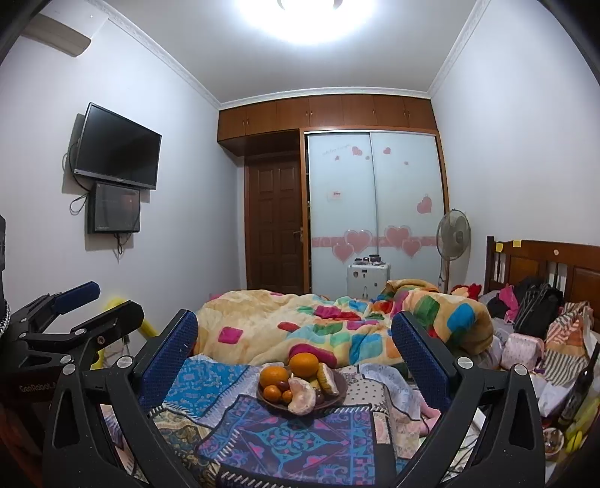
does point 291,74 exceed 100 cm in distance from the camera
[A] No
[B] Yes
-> B
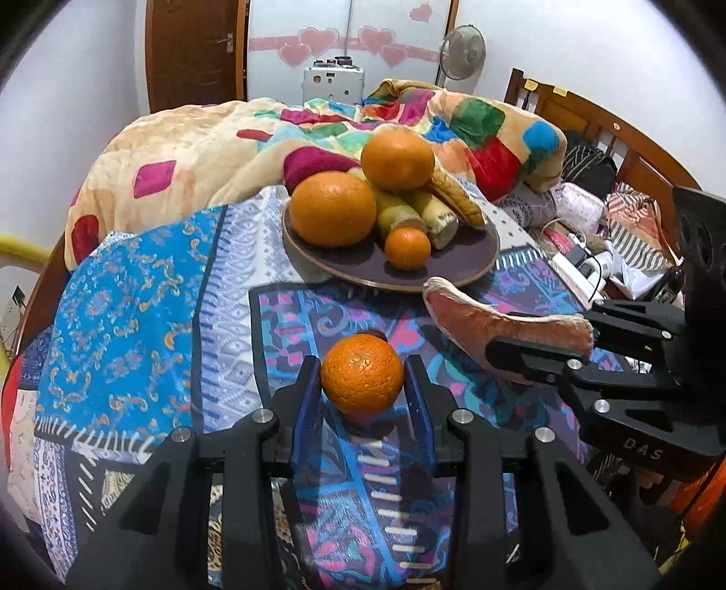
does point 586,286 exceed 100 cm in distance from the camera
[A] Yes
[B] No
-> B
